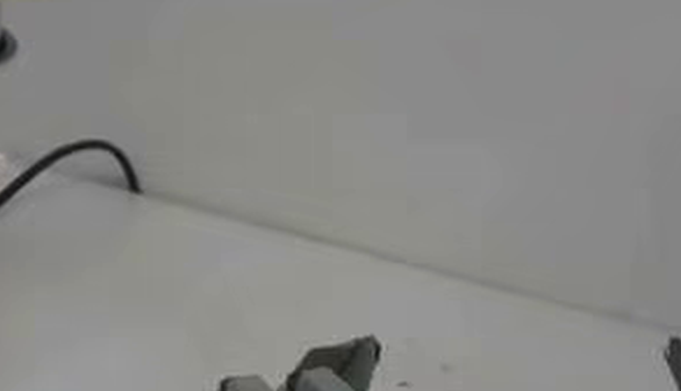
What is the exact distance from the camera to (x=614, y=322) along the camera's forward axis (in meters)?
0.502

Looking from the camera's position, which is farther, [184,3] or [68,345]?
[184,3]

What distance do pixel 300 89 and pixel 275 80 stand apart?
21 millimetres

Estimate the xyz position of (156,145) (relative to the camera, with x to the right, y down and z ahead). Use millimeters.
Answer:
(-136, -39, 620)

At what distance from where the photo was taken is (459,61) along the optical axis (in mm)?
504

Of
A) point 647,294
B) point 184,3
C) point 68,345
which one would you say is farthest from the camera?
point 184,3

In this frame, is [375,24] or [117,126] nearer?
[375,24]

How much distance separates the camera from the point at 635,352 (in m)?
0.466

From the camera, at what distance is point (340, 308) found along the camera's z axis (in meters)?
0.491

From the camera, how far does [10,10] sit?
643mm

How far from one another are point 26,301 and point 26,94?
24.7 cm

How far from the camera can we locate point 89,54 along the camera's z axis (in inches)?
24.54

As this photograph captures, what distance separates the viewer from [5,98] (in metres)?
0.667

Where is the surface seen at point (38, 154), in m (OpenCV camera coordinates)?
(-0.236, -0.034, 0.667)

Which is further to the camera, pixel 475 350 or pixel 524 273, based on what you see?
pixel 524 273

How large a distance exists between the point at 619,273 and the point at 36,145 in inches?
18.51

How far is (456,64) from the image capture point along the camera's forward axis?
0.505 metres

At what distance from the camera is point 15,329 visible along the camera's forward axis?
1.429 ft

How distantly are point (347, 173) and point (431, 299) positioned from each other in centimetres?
11.2

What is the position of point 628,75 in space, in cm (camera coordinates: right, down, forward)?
(18.3, -7.6, 45.9)

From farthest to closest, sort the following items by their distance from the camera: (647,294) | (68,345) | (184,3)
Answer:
(184,3), (647,294), (68,345)

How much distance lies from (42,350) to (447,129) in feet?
0.889

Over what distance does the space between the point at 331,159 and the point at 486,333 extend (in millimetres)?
173
